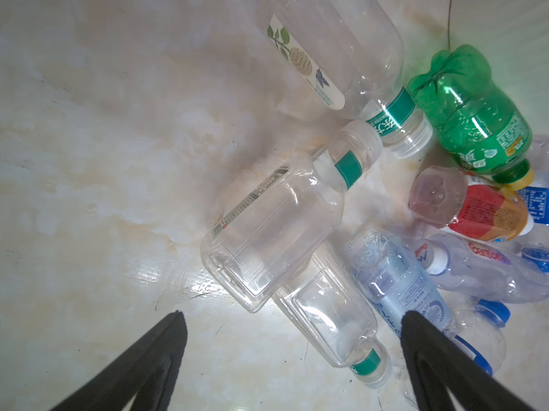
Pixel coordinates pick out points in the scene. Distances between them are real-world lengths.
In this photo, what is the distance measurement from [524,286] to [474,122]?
0.19 meters

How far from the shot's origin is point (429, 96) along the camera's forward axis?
186 mm

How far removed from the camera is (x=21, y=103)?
0.17 metres

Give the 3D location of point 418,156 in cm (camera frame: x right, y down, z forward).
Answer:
(15.6, -5.0, 23.5)

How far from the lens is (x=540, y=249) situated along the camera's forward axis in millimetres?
262

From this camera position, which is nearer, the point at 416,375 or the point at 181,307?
the point at 416,375

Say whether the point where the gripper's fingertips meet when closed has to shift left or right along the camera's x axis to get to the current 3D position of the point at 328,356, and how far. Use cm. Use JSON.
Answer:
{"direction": "right", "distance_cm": 3.9}

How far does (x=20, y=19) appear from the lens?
159 millimetres

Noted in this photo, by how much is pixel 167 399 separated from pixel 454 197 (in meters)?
0.24

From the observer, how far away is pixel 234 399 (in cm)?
24.9

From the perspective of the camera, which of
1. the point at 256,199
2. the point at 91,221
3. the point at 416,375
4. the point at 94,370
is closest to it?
the point at 416,375

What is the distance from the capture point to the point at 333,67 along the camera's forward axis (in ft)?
0.54

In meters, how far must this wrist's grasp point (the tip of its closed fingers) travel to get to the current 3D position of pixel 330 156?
0.13

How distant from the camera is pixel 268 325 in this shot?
0.789 ft

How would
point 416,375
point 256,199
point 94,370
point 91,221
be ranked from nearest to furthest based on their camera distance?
point 416,375
point 256,199
point 91,221
point 94,370

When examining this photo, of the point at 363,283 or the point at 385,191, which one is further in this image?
the point at 385,191

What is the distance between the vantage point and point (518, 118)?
0.18 metres

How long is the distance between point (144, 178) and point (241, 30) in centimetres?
13.6

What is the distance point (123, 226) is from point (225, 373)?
6.49 inches

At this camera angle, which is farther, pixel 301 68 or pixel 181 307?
pixel 181 307

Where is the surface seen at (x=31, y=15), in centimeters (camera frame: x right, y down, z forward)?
(-16.0, -11.8, 16.0)

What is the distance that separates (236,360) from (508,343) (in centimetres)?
40.5

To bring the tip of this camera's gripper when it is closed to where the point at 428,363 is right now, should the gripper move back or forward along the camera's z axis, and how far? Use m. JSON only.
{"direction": "back", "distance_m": 0.017}

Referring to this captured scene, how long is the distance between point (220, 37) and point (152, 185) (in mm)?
123

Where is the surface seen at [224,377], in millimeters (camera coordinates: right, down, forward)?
(-49, 161, 242)

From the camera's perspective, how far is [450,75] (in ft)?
0.57

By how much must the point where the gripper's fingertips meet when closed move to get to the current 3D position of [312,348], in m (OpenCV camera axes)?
(0.037, 0.100, 0.162)
